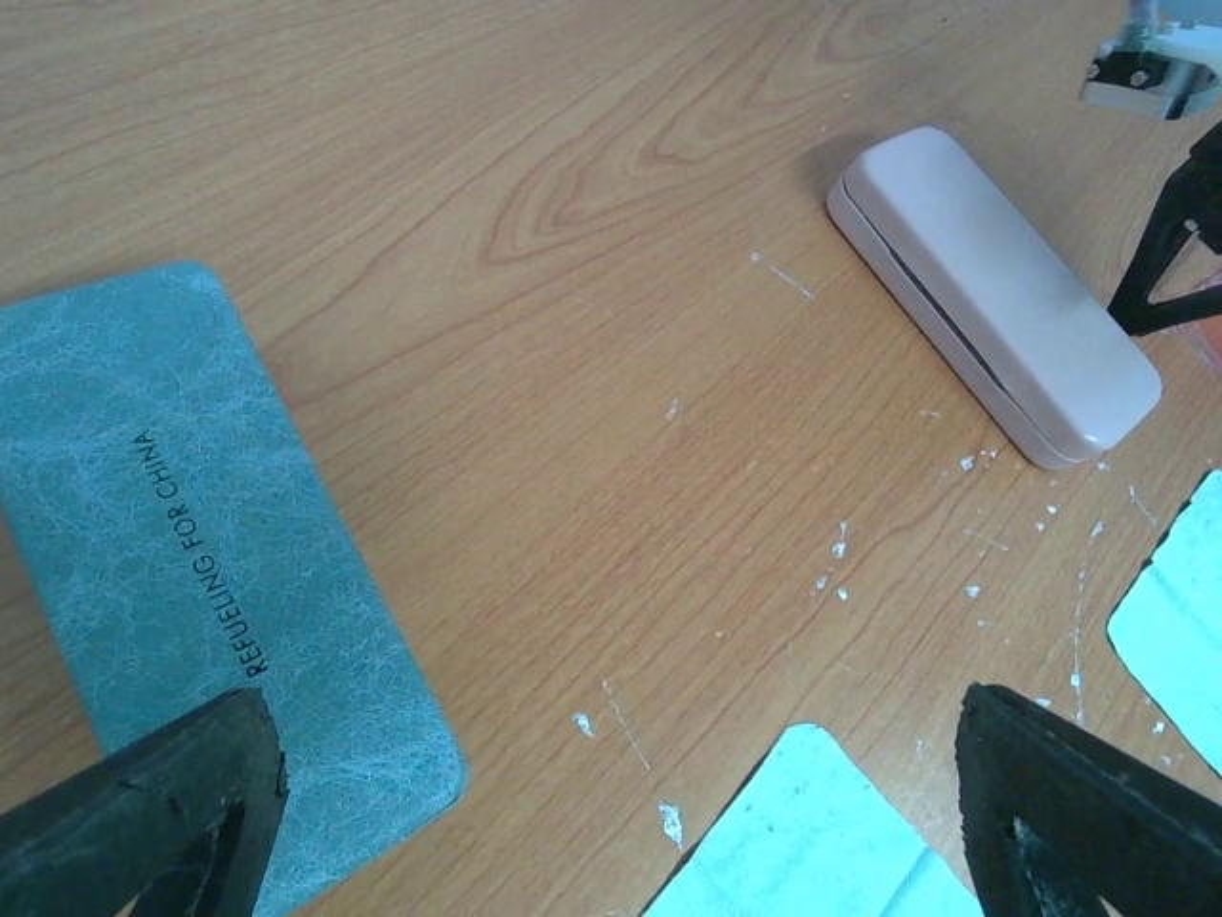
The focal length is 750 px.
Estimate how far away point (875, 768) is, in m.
0.244
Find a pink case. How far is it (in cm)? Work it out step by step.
Pixel: (969, 268)
Edges: (865, 151), (1116, 442)
Apparent span = sqrt((1116 - 865)^2 + (442 - 151)^2) = 384 px
True span ≈ 16.1 cm
Distance = focal length * true span / apparent span = 750 * 16.1 / 384 = 31.4 cm
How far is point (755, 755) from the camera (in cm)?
23.4
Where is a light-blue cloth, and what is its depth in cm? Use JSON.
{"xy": [808, 841], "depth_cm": 22.7}
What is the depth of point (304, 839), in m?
0.160
